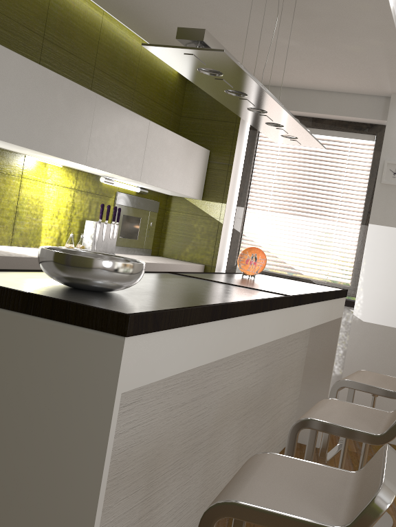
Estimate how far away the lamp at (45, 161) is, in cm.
376.0
